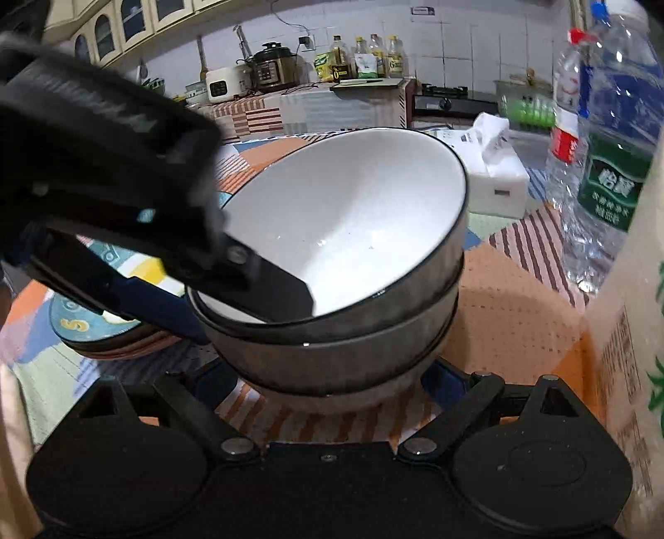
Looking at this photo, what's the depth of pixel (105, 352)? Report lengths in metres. 0.155 m.
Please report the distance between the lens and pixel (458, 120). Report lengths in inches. Around 41.7 in.
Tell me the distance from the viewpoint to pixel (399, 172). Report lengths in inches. Maybe 5.4 in.
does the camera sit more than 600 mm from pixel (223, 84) yes
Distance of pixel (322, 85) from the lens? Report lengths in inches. It's about 49.6 in away.
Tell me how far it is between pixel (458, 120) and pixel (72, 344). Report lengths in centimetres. 136.0 cm or so.
